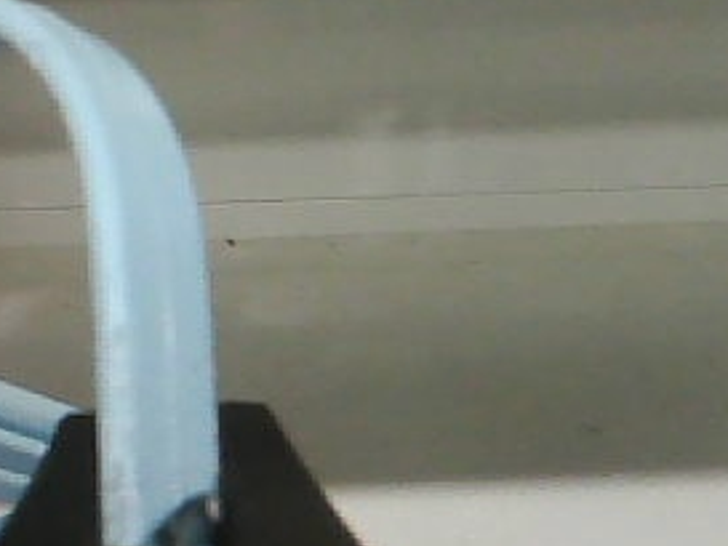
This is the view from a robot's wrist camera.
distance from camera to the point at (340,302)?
About 60.3 centimeters

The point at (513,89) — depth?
About 64.3 centimeters

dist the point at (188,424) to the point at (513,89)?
About 56.6 centimeters

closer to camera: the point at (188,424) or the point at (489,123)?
The point at (188,424)

